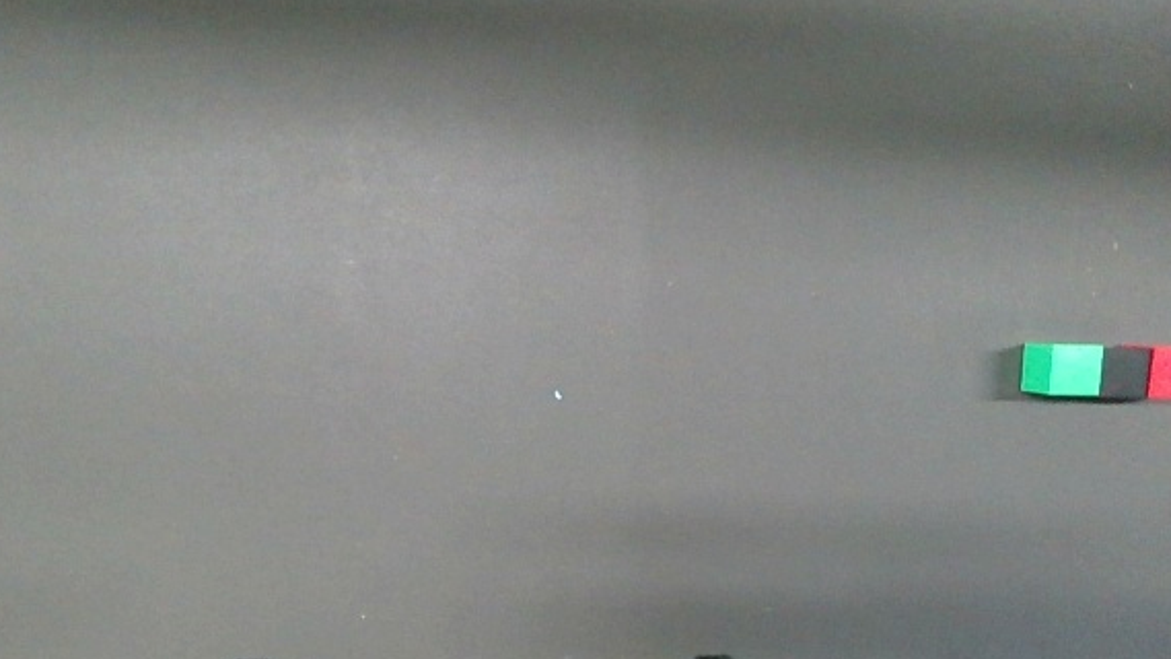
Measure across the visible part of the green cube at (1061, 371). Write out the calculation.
True size: about 3.7 cm
Opposite edges: (1061, 344), (1061, 396)
Apparent size = 396 - 344 = 52 px
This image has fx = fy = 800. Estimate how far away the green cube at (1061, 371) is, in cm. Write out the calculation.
Distance = focal length * true size / apparent size = 800 * 3.7 / 52 = 56.9 cm
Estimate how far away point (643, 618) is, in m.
0.60
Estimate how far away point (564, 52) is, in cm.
56.0
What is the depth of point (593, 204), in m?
0.58
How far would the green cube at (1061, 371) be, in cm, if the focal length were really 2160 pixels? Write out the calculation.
Distance = focal length * true size / apparent size = 2160 * 3.7 / 52 = 153.7 cm
